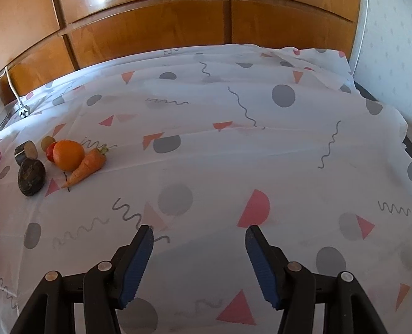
<question>Depth of the white cloth @ (234, 153) from the viewer?</question>
<answer>Approximately 0.195 m.</answer>
<question>Is it the case that the point at (232, 192) is closer to the camera than the point at (131, 67)? Answer yes or no.</question>
<answer>yes</answer>
<question>What's the depth of the point at (178, 143) in this frame?</question>
<answer>Maybe 0.209 m.</answer>
